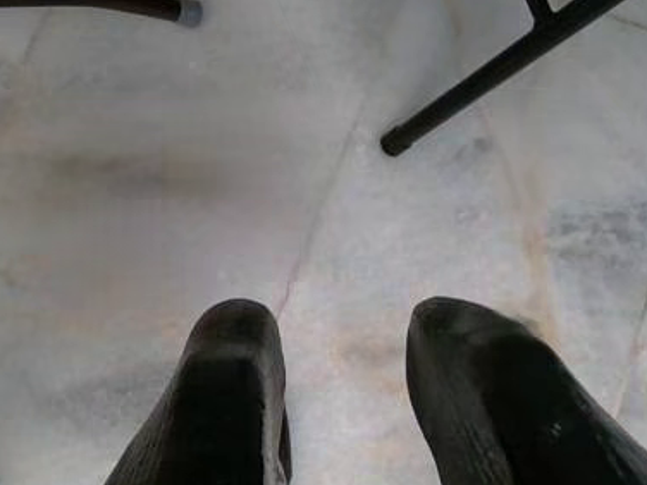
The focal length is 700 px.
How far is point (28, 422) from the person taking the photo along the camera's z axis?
616 mm

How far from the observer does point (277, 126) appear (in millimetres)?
679

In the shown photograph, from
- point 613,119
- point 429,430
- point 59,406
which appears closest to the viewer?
point 429,430

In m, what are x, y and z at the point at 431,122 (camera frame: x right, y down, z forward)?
(0.094, -0.106, 0.636)

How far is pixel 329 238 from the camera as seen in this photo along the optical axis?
2.185ft

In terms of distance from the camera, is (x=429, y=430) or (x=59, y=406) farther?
(x=59, y=406)

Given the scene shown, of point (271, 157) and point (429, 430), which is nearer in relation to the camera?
point (429, 430)

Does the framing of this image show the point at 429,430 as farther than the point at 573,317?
No

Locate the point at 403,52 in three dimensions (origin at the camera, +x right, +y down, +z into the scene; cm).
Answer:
(7.7, -18.5, 69.9)

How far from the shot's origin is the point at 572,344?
674 millimetres

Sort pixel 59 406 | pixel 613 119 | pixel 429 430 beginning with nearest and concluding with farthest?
pixel 429 430
pixel 59 406
pixel 613 119

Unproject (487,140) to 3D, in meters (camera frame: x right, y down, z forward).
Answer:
(0.158, -0.098, 0.695)

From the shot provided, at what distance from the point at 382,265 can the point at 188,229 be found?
187 millimetres

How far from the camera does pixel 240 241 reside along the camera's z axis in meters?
0.658

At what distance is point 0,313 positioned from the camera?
63.0 centimetres

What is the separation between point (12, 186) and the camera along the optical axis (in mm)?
650

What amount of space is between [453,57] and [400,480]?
1.337ft

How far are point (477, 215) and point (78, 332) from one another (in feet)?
1.290

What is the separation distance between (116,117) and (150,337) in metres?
0.216

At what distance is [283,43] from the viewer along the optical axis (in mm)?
693

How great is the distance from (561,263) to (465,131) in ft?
0.514

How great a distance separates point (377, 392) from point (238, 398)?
0.595m

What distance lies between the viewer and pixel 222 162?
26.34 inches
